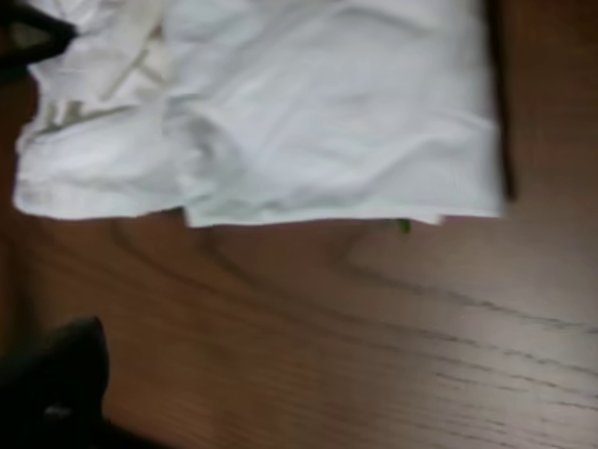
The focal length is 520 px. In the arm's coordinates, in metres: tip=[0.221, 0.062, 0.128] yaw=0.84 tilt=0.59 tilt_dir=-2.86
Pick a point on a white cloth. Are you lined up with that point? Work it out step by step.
White cloth: pixel (229, 26)
Where the gripper would land: (528, 221)
Gap right in the image ≈ -0.143 m
Gap up in the image ≈ 0.086 m
Image right, in the arm's axes = (cos(yaw), sin(yaw)) = (cos(0.84), sin(0.84)) = (0.667, 0.745)
Image up, in the arm's axes = (-sin(yaw), cos(yaw)) = (-0.745, 0.667)
Move = gap right · image right + gap up · image up = -0.143 · (0.667, 0.745) + 0.086 · (-0.745, 0.667) = (-0.159, -0.049) m
New position = tip + move = (0.221, 0.062) + (-0.159, -0.049) = (0.062, 0.013) m
Length of the move = √((-0.159)² + (-0.049)²) = 0.166 m
Lined up (within 0.02 m)? 0.166 ≥ 0.02, so no
